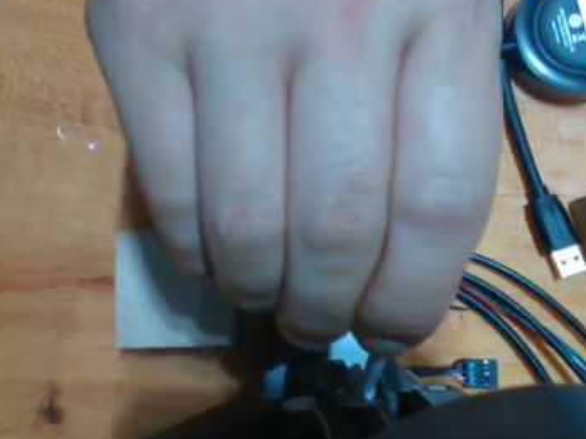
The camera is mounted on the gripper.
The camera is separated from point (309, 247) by 6.2 in.
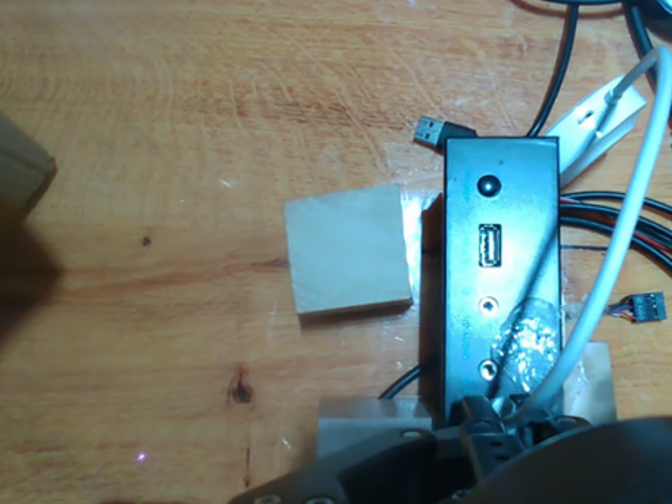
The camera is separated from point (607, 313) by 11.9 in.
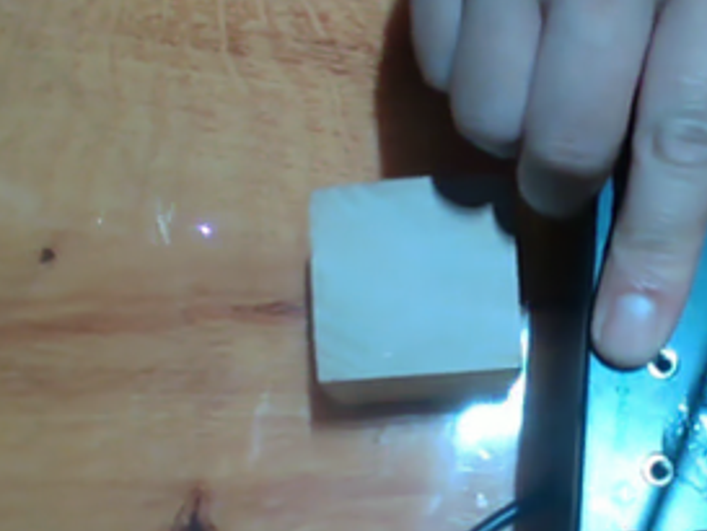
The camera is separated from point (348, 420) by 12.5 in.
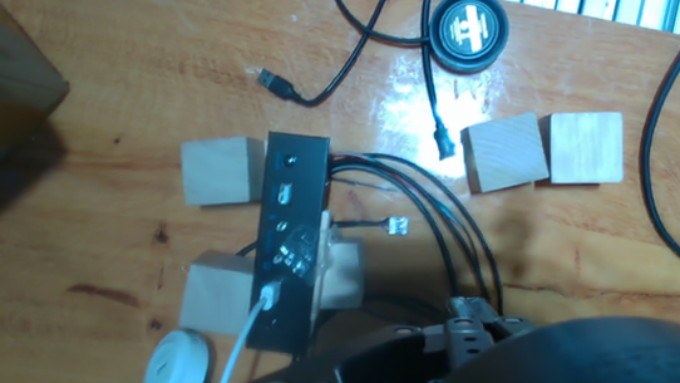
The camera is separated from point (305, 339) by 14.9 in.
